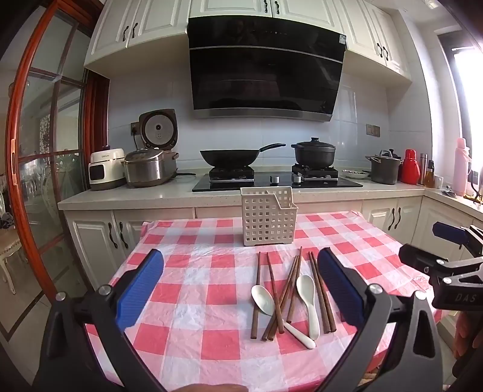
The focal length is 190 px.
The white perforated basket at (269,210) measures 142 millimeters across.
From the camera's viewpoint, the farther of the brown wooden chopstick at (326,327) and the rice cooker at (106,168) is the rice cooker.
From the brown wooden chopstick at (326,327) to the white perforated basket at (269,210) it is 312 millimeters.
